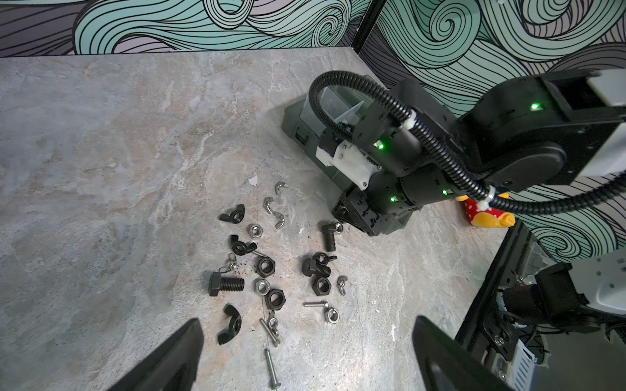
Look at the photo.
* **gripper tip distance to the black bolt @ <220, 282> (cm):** 21
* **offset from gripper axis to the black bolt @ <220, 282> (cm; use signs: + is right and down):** [-11, 12]
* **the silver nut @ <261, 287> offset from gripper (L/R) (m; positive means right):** -0.06
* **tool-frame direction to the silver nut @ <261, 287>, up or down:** down
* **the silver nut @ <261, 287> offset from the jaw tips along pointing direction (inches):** 6
